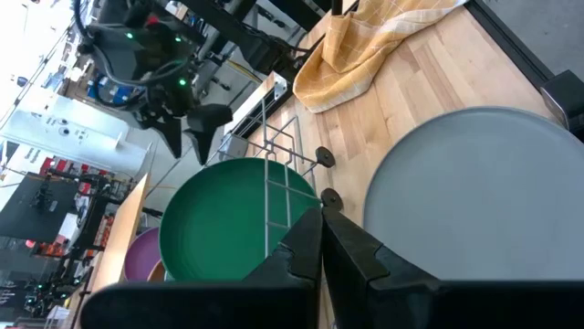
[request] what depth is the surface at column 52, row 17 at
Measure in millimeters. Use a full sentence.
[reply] Looking through the camera, the surface at column 52, row 17 is about 4279 millimeters away.
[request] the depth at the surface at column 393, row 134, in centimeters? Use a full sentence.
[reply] The surface at column 393, row 134 has a depth from the camera of 48 centimeters.
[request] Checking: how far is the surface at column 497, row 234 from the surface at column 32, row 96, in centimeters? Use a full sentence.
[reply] The estimated distance from the surface at column 32, row 96 to the surface at column 497, row 234 is 623 centimeters.
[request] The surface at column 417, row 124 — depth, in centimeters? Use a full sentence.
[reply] The camera is separated from the surface at column 417, row 124 by 46 centimeters.
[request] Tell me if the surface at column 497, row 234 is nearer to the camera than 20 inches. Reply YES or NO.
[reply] YES
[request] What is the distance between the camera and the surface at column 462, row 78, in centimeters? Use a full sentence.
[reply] The range from the camera to the surface at column 462, row 78 is 42 centimeters.
